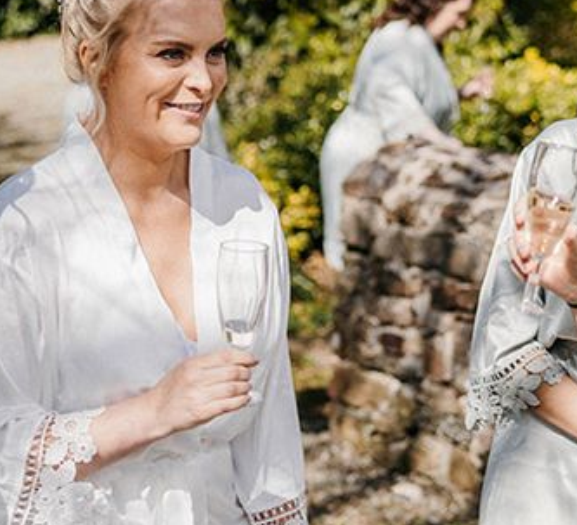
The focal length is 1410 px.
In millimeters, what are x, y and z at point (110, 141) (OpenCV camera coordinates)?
(-333, -227, 2698)

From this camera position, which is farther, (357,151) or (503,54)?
(503,54)

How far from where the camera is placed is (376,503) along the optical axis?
6.03 meters

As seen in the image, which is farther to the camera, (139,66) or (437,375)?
(437,375)

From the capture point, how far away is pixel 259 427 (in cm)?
276

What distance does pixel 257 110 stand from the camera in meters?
9.95

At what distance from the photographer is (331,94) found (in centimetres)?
927

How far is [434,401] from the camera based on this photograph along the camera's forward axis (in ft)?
19.9

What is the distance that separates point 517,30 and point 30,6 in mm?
8955

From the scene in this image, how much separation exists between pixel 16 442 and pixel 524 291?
112 centimetres

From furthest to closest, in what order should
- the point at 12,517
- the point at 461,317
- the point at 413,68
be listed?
the point at 413,68 > the point at 461,317 > the point at 12,517

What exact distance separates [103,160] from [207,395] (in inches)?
24.2

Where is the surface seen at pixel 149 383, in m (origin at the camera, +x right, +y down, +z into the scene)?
(-0.25, 0.22, 2.55)

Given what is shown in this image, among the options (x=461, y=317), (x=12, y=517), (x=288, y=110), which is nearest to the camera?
(x=12, y=517)

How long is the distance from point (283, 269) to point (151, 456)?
19.9 inches

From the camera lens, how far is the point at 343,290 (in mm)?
6504

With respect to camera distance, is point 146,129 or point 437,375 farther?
point 437,375

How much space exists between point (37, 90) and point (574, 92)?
8112 mm

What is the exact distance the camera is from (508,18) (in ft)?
33.4

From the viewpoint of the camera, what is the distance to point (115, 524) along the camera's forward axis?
2.50m

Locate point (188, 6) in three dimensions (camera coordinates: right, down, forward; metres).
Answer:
(-0.18, -0.47, 2.63)

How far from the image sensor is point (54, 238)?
8.40 ft

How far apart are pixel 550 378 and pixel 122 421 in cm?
100
